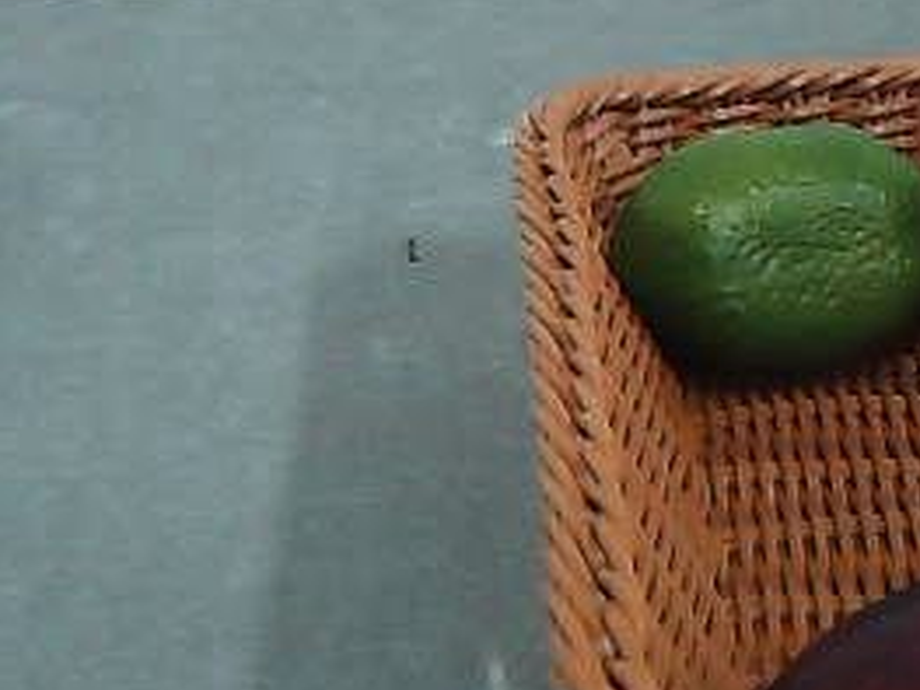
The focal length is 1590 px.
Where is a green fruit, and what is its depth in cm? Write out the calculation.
Location: (785, 246)
Opposite edges: (785, 127), (785, 369)
Apparent size = 369 - 127 = 242 px
Real size: about 5.6 cm
Distance = focal length * real size / apparent size = 1590 * 5.6 / 242 = 36.8 cm
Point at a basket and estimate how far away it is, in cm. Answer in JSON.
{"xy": [722, 513], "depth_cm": 34.0}
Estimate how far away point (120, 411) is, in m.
0.409
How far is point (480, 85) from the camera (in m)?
0.598
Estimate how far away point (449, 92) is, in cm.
59.2
